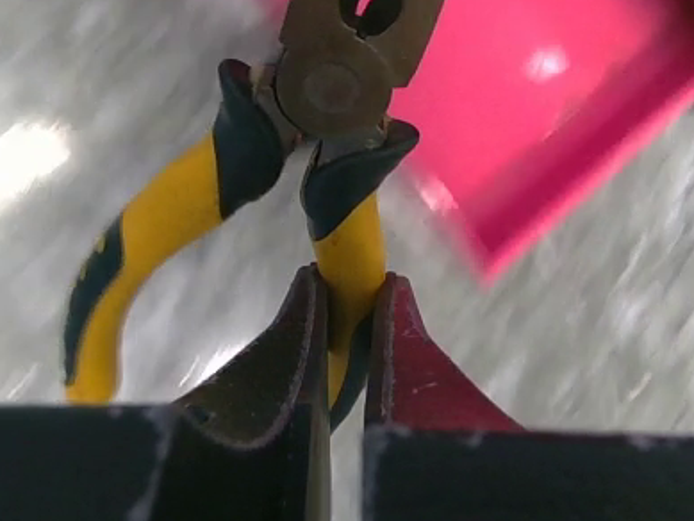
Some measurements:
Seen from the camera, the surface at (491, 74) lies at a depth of 25.0 cm.
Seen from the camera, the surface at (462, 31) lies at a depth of 24.4 cm.
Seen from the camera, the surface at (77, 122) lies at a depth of 22.2 cm.
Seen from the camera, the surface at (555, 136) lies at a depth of 26.1 cm.
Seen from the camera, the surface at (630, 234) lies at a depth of 30.0 cm.
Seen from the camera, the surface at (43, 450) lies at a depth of 3.4 cm.
